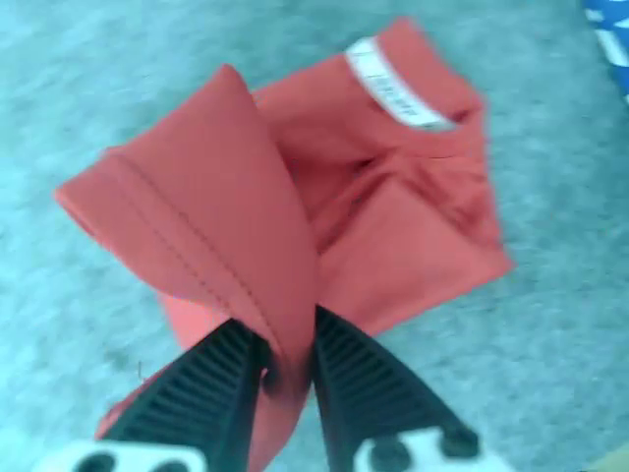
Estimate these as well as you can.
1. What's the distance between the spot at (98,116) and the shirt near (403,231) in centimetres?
16.2
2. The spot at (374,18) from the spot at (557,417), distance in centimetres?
23.4
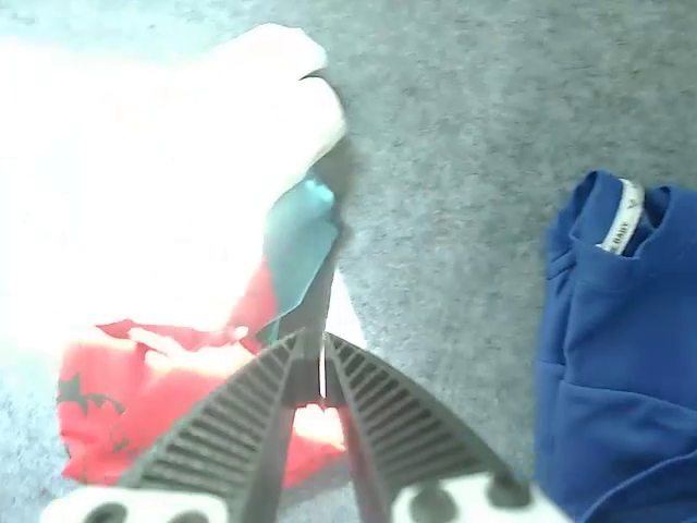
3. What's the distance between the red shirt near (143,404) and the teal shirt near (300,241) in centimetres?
11.8
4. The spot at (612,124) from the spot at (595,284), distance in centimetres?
10.0
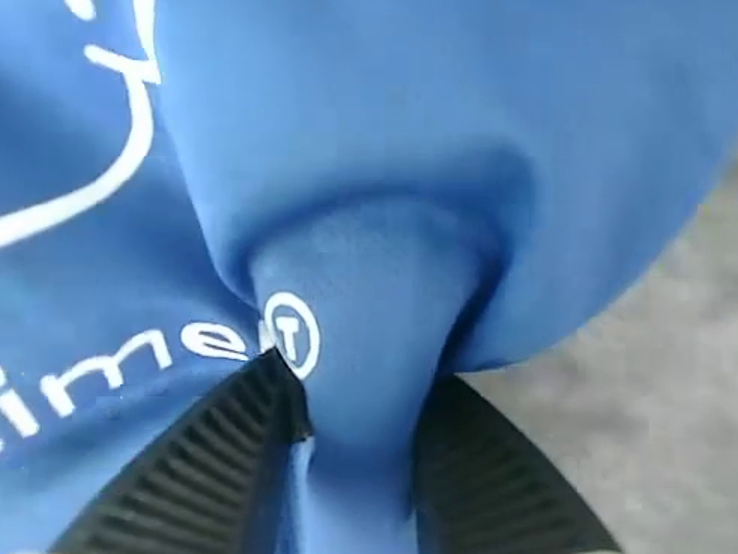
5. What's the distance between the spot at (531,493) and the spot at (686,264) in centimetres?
7.3
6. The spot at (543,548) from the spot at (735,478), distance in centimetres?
11.1
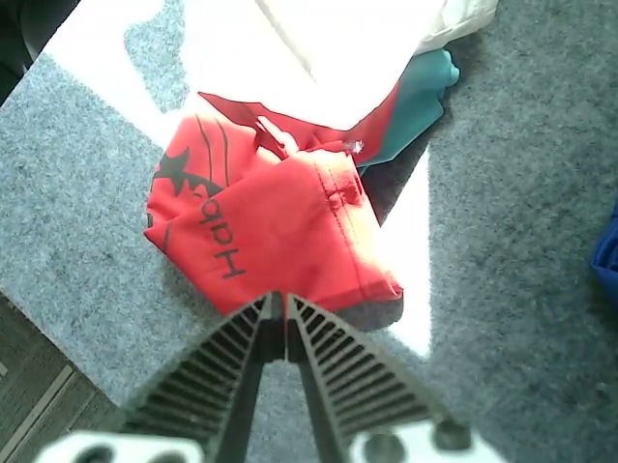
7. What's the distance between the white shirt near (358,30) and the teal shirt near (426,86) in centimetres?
6.6
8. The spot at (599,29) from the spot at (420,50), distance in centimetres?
13.2
